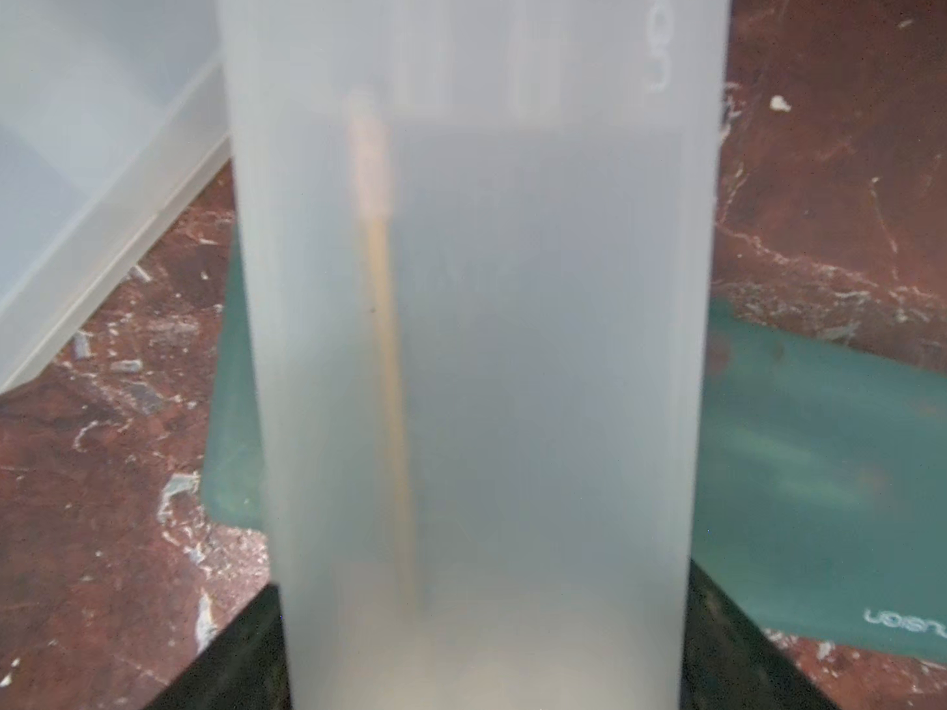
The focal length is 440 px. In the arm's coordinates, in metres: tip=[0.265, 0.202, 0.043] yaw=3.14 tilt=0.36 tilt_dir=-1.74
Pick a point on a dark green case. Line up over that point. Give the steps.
Dark green case: at (854, 479)
Spot straight below the gripper: (482, 494)
Gap right in the picture ≈ 0.090 m
Gap up in the picture ≈ 0.014 m
Picture right, in the arm's axes = (cos(yaw), sin(yaw)) = (cos(3.14), sin(3.14)) = (-1.000, 0.002)
Picture up, in the arm's axes = (-sin(yaw), cos(yaw)) = (-0.002, -1.000)
Move = gap right · picture right + gap up · picture up = 0.090 · (-1.000, 0.002) + 0.014 · (-0.002, -1.000) = (-0.090, -0.014) m
Goal = tip + move = (0.265, 0.202) + (-0.090, -0.014) = (0.175, 0.188) m
Length of the move = √((-0.090)² + (-0.014)²) = 0.091 m
Lined up already (within 0.02 m)? 0.091 ≥ 0.02, so no
